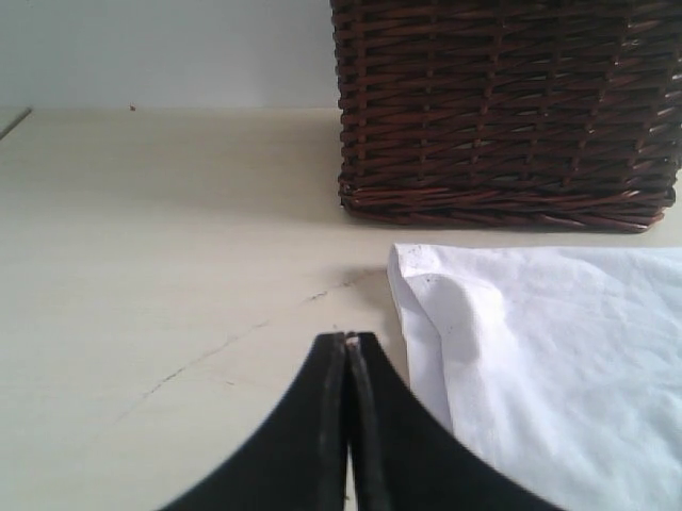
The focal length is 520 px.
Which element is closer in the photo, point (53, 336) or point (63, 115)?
point (53, 336)

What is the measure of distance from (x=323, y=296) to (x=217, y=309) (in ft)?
0.25

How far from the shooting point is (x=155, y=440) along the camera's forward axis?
29.0 centimetres

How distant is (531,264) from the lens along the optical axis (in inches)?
15.58

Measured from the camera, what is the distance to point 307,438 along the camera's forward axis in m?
0.07

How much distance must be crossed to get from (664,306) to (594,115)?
14.4 centimetres

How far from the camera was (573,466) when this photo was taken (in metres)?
0.28

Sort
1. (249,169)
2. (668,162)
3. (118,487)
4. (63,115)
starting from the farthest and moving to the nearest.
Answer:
(63,115)
(249,169)
(668,162)
(118,487)

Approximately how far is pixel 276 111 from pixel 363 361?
0.59 metres

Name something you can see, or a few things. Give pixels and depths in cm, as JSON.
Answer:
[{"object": "basket", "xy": [502, 106], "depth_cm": 38.9}]

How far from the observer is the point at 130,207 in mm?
480

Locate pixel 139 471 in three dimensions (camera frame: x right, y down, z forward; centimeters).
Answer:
(-10.4, 12.5, 27.6)

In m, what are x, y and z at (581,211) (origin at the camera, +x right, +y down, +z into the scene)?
(0.203, -0.017, 0.442)

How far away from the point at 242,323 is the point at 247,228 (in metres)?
0.11

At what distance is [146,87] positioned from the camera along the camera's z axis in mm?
649

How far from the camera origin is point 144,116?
2.112ft

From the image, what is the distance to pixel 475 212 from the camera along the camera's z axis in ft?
1.47

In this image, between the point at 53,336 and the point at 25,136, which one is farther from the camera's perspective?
the point at 25,136
